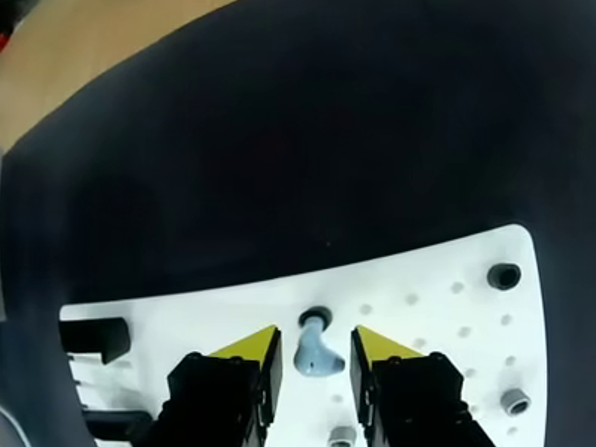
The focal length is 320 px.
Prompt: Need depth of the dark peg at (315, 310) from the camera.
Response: The range from the camera to the dark peg at (315, 310) is 134 mm.

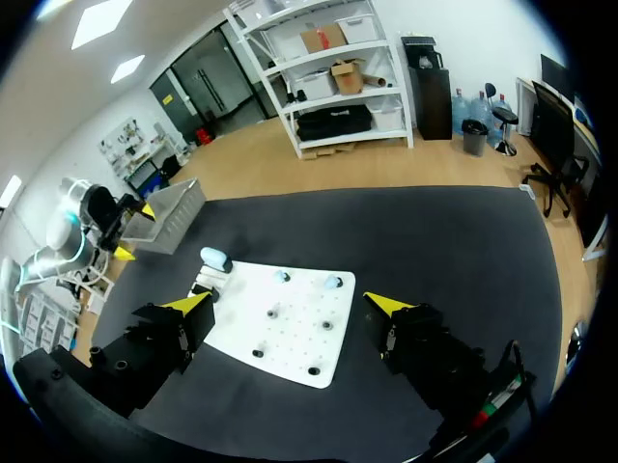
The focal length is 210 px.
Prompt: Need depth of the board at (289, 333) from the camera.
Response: The range from the camera to the board at (289, 333) is 245 mm.

